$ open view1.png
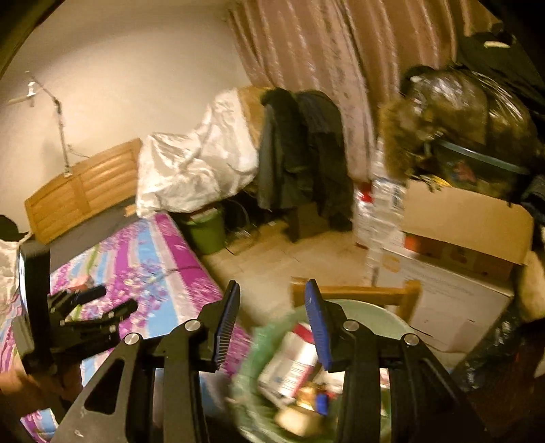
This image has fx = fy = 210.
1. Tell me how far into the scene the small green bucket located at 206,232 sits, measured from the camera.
4.7 feet
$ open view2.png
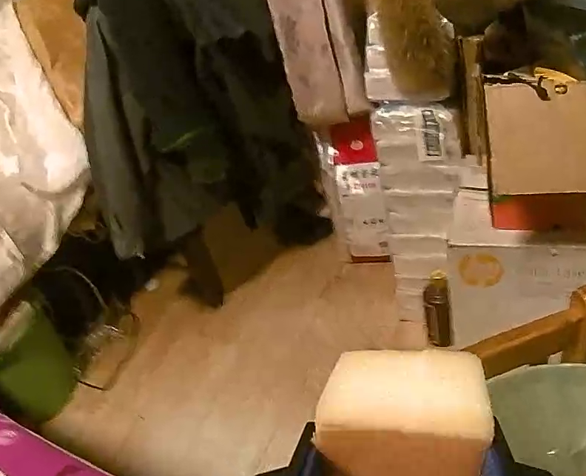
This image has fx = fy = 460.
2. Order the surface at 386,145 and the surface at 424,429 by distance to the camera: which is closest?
The surface at 424,429
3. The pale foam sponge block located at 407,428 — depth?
0.3 feet
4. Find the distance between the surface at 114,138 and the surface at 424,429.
3.5 feet
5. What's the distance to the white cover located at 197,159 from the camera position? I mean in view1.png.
4.6 feet
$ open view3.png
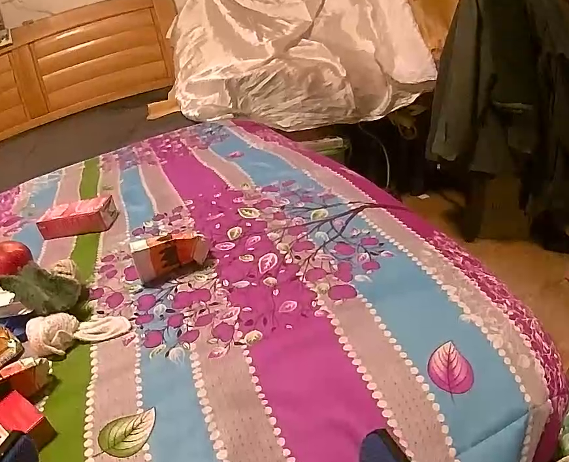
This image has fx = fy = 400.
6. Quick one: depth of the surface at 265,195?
1.9 feet
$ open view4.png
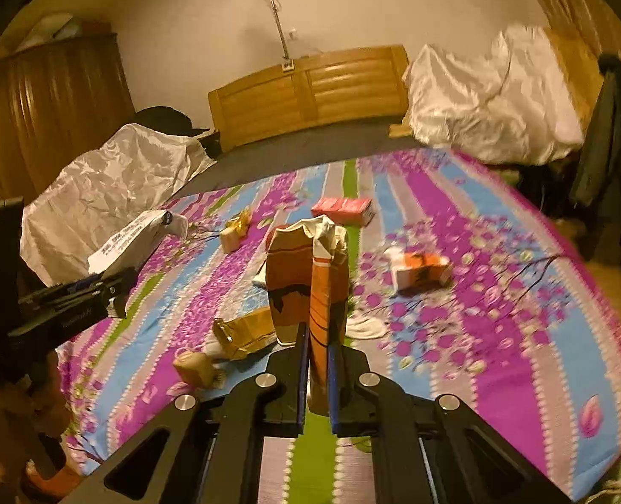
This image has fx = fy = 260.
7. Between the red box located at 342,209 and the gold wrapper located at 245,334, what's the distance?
1.1 feet
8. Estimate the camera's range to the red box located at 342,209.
1.8 feet
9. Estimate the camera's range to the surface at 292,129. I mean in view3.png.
4.4 feet
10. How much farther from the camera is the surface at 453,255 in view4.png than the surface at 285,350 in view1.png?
0.3 feet
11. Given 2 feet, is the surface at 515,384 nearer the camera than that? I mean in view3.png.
Yes
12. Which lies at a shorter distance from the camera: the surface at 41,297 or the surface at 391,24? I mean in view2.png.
The surface at 391,24
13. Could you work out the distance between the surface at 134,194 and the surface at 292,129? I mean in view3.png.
2.6 feet
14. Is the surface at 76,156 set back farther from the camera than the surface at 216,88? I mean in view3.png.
No
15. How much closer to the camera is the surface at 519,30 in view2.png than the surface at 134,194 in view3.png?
0.4 feet
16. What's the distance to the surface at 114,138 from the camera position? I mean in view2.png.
3.3 feet
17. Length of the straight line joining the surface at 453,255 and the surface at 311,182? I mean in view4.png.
1.9 feet
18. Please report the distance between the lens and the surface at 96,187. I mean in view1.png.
4.6 feet
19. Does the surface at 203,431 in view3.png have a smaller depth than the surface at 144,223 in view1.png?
Yes
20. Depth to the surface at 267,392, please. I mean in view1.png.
0.8 feet
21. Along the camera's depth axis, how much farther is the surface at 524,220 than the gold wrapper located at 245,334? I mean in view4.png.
0.2 feet
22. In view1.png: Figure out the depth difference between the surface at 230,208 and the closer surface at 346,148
1.7 feet
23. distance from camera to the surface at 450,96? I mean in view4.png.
3.3 feet
